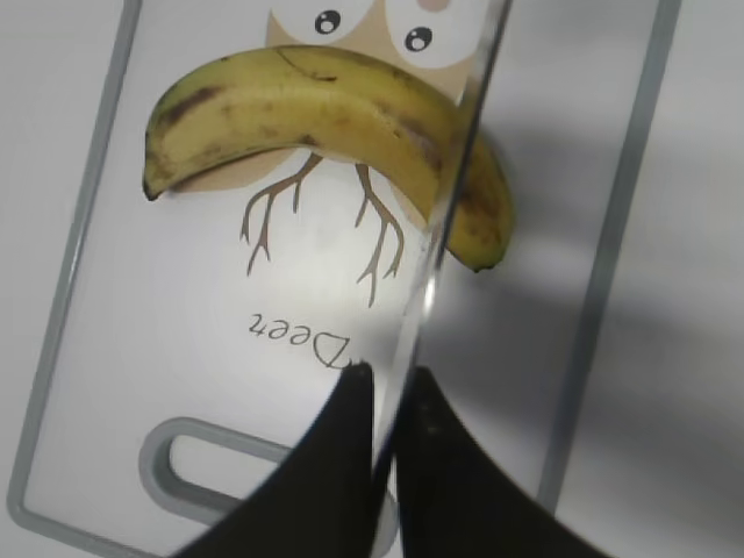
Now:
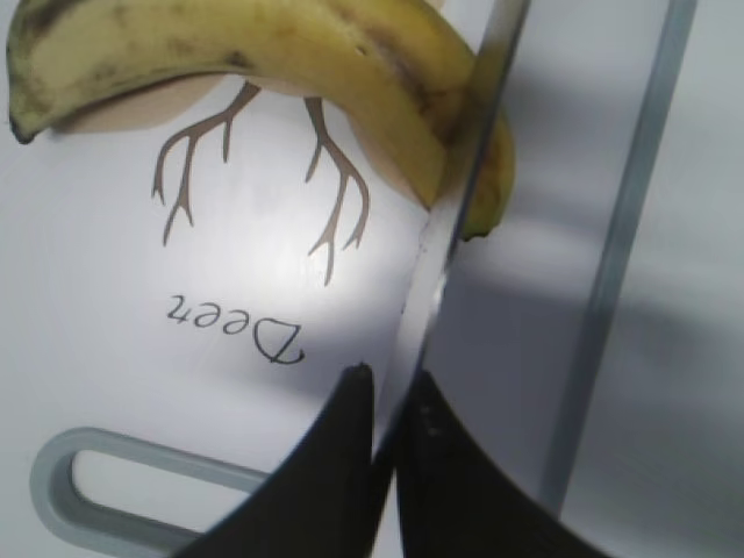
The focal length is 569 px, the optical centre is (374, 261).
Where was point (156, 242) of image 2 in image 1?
[241, 273]
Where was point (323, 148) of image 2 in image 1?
[369, 201]
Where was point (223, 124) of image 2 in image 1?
[295, 184]
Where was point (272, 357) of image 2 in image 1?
[327, 363]
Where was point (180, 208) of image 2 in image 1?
[261, 247]
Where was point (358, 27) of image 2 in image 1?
[394, 119]
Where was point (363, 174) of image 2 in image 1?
[399, 222]
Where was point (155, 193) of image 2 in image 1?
[242, 236]
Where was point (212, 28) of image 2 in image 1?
[291, 119]
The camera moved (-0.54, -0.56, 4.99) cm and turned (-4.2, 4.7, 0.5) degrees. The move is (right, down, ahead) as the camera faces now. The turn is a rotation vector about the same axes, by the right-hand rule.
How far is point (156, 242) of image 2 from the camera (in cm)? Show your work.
In image 1: (241, 273)
Lens distortion: small
With the camera's turn undone = (241, 273) rotated by (4.2, -4.7, -0.5) degrees = (190, 232)
Disparity in x = 190 - 156 = 34 px
Pixels from centre = 190 - 374 = -184 px
Depth = (focal length * move right - pixels from centre * move ahead) / disparity = (569 * (-0.54) - (-184) * 4.99) / 34 = (-307.26 - (-918.16)) / 34 = 610.9 / 34 = 18.0 cm
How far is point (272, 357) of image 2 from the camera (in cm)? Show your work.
In image 1: (327, 363)
Lens distortion: small
With the camera's turn undone = (327, 363) rotated by (4.2, -4.7, -0.5) degrees = (281, 322)
Disparity in y = 322 - 357 = -35 px
Pixels from centre = 322 - 261 = 61 px
Depth = (focal length * move down - pixels from centre * move ahead) / disparity = (569 * (-0.56) - 61 * 4.99) / (-35) = (-318.64 - 304.39) / (-35) = -623.03 / (-35) = 17.8 cm
